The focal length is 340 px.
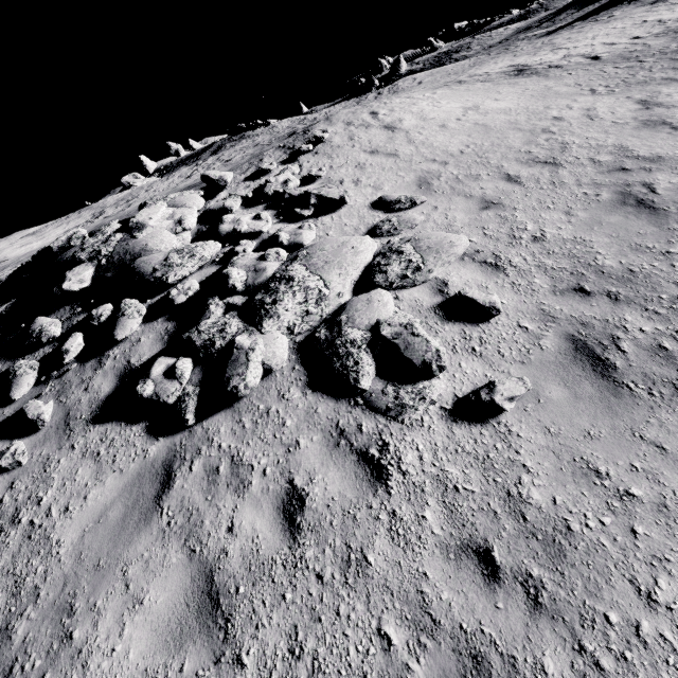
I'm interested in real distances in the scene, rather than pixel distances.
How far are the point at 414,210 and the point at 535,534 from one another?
658 centimetres

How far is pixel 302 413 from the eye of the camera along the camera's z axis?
4719 mm

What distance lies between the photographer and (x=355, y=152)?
10.9 metres

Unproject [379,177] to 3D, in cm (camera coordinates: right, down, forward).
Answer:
(111, -440, 923)

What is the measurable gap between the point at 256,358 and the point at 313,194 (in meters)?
5.09

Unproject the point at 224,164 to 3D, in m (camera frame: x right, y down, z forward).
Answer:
(-7.90, -11.98, 23.30)

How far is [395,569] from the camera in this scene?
330 centimetres

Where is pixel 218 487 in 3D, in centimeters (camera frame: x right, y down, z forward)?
(-154, 190, 434)

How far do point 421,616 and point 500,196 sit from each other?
7.70 m

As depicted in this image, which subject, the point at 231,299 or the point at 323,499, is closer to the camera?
the point at 323,499

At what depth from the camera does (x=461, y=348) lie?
493cm

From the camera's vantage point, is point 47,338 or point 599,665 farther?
point 47,338

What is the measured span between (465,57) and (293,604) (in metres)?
66.3

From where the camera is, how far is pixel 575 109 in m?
10.1

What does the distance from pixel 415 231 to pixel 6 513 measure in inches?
327

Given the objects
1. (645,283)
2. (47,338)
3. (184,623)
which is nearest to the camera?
(184,623)

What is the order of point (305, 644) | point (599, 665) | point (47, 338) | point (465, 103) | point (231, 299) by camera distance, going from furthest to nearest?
point (465, 103), point (47, 338), point (231, 299), point (305, 644), point (599, 665)

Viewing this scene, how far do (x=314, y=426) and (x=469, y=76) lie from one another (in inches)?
1052

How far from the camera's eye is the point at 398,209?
7.77 m

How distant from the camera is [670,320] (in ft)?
14.4

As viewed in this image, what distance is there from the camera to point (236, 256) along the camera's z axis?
23.6ft

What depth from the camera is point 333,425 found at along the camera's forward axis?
4477mm

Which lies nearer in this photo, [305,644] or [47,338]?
[305,644]
